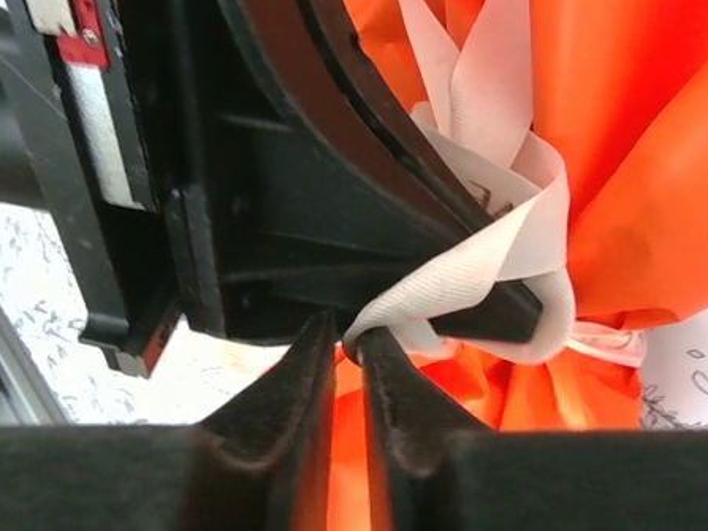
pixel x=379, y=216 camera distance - 13.6 centimetres.
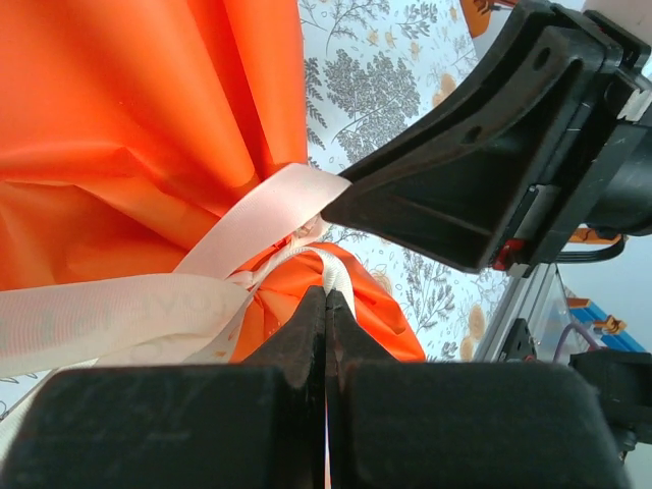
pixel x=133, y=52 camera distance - 11.7 centimetres.
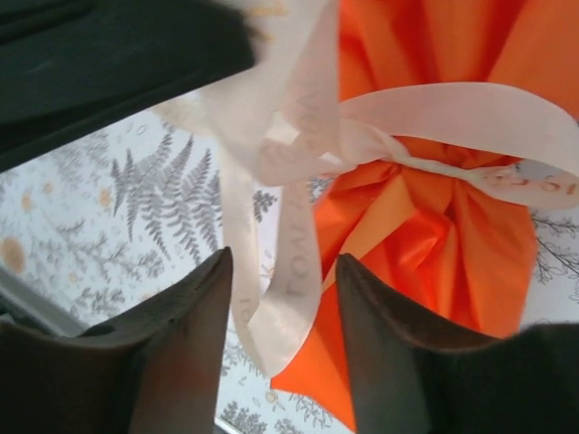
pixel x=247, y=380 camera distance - 30.3 centimetres.
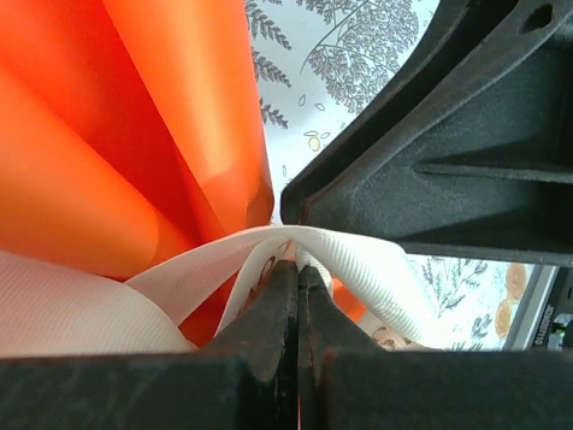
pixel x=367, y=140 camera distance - 14.5 centimetres.
